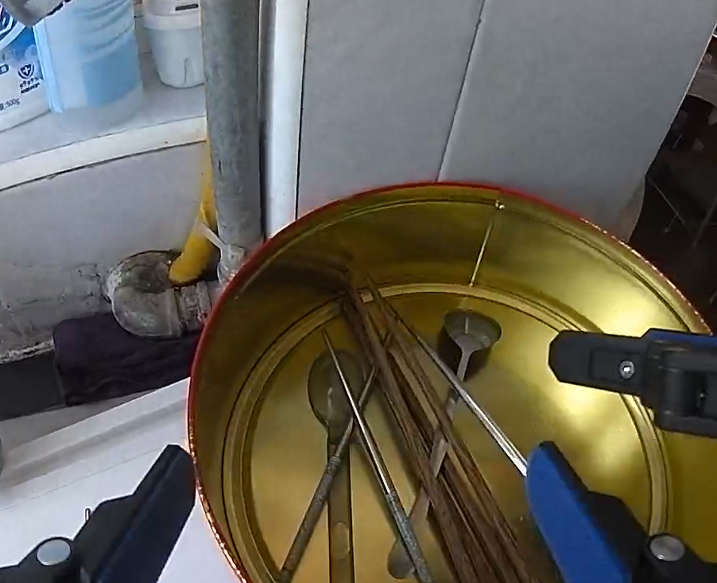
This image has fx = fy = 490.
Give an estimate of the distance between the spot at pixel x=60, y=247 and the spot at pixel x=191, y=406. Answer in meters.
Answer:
0.194 m.
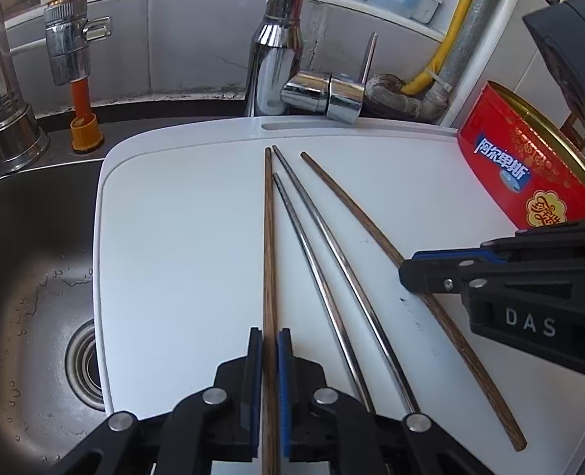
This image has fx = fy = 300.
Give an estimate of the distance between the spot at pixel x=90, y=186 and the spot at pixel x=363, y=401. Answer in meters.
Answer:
0.297 m.
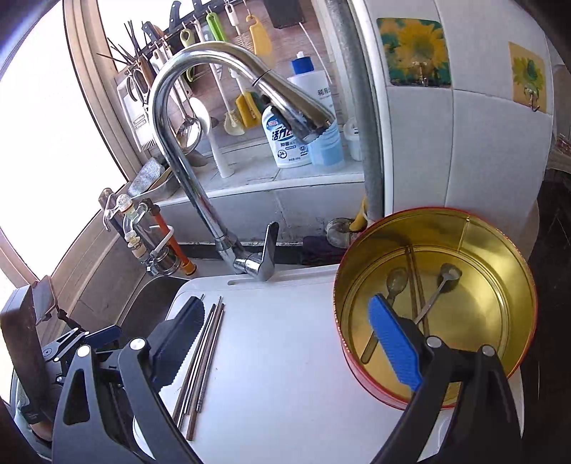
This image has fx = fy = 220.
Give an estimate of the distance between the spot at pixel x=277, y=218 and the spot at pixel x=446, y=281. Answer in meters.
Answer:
0.350 m.
